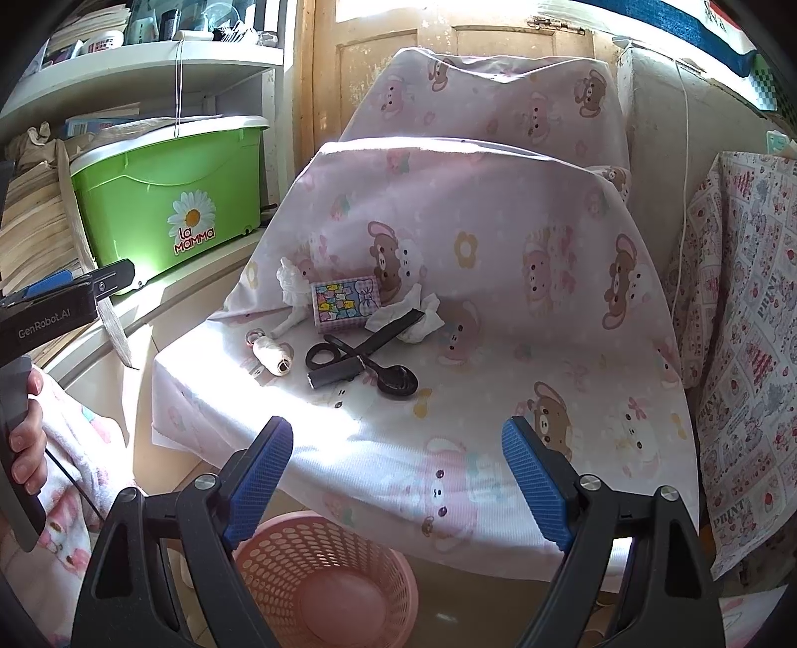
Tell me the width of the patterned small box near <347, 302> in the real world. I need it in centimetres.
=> About 7.3 centimetres
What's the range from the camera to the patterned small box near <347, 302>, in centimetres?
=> About 33.2 centimetres
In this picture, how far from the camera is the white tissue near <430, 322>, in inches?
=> About 12.2 inches
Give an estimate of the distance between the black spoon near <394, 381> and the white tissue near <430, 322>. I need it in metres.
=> About 0.079 metres
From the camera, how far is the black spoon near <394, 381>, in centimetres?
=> About 26.2 centimetres
